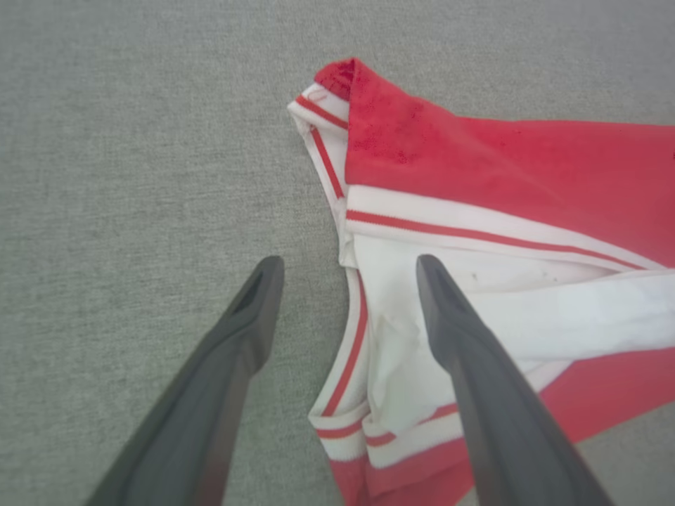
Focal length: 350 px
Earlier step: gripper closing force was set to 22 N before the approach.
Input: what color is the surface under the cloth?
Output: The surface is grey.
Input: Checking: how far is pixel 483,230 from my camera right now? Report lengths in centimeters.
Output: About 14.4 cm from the camera.
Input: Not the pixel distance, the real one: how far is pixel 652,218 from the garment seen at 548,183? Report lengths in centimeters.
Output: 6.6 cm or so.
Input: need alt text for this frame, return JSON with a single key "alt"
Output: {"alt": "Two dark gripper fingers above a crumpled red and white fabric item on a grey surface"}
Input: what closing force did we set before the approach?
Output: The closing force was set to 22 N.
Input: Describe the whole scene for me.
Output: A crumpled red and white piece of fabric with striped edging lies on a plain grey surface. Two dark gripper fingers reach in from the bottom of the frame, with the left one over bare surface and the right one over the fabric.
